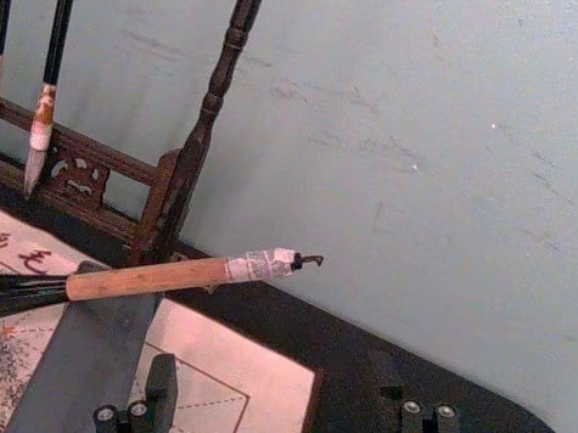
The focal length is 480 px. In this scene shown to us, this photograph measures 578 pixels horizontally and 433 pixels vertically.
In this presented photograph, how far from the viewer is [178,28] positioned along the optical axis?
391mm

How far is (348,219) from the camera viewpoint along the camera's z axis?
0.421 metres

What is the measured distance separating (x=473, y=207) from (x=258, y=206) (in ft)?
0.589

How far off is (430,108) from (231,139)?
6.44 inches

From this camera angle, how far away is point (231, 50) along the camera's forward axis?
0.274 m

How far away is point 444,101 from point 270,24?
5.77 inches

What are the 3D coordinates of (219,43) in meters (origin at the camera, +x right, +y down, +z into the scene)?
(-0.057, -0.142, 0.389)

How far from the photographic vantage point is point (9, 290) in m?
0.231

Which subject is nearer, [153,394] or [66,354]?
[153,394]

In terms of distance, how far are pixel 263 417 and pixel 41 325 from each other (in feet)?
0.506

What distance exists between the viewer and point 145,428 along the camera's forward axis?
0.129 metres

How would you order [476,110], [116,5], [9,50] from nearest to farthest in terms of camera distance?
[476,110] < [116,5] < [9,50]

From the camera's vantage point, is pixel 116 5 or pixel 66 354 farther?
pixel 116 5

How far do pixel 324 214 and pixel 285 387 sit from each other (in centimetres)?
15.3

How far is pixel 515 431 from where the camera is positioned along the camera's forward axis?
1.331ft

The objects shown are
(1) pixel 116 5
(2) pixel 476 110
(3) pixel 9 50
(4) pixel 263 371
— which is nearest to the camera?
(4) pixel 263 371

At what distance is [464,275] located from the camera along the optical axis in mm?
419

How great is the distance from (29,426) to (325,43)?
31.9cm

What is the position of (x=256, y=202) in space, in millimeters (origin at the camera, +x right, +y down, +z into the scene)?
(-30, -13, 432)

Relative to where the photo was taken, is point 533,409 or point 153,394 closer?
point 153,394

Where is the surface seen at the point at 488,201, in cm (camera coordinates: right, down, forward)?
(15.8, -1.2, 39.3)

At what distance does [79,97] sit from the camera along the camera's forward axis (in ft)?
1.418

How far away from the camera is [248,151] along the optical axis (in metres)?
0.417
